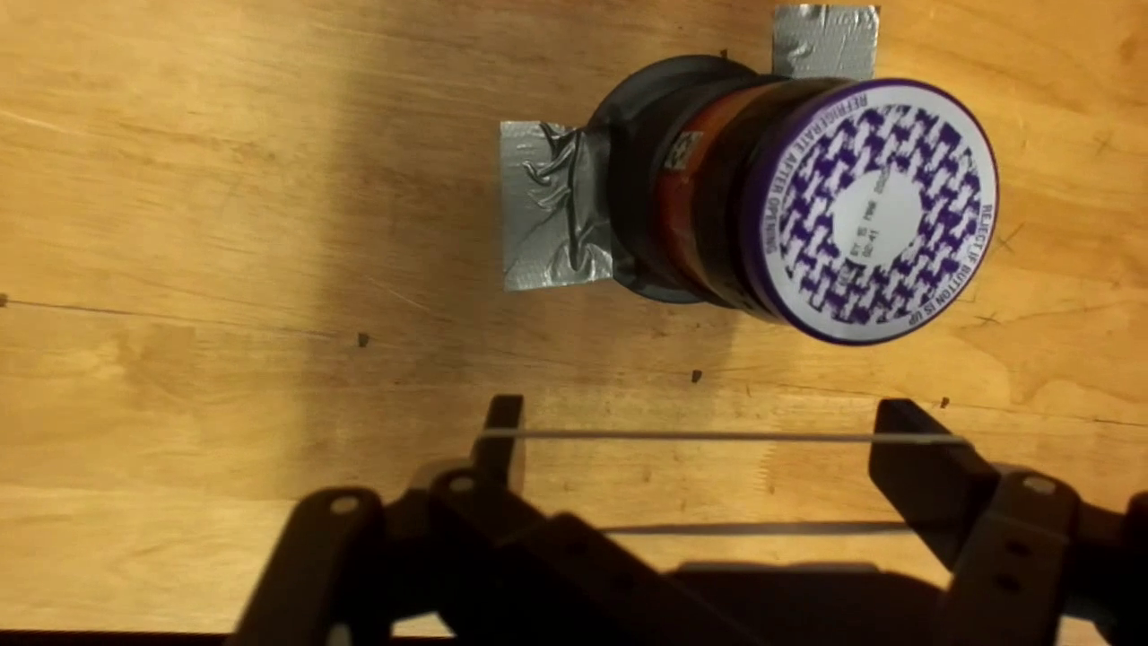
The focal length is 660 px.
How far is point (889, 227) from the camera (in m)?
0.160
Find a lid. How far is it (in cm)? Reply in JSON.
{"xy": [866, 222], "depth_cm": 15.9}
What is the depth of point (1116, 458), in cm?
36.5
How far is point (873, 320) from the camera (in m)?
0.163
